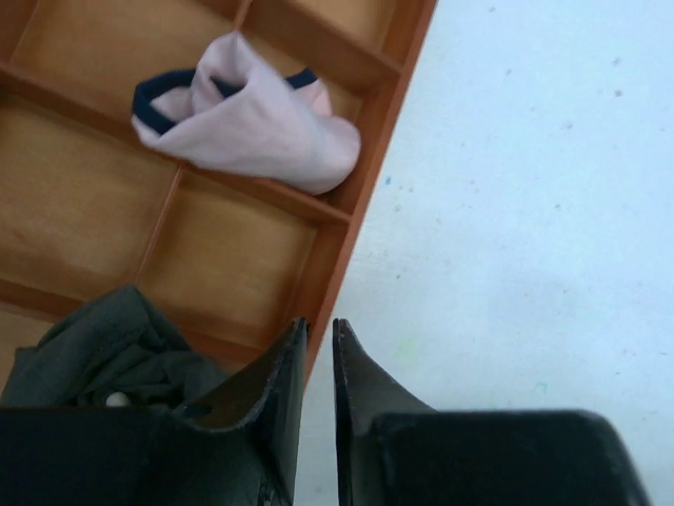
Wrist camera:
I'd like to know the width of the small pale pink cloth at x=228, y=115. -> Roughly 1.9 inches.
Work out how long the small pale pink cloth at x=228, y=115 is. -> Probably 4.1 inches.
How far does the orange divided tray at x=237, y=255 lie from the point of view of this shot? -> 9.5 inches from the camera.
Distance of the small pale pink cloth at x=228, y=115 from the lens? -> Looks like 5.9 inches.
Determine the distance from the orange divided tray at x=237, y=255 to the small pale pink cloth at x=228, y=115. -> About 4.2 inches.
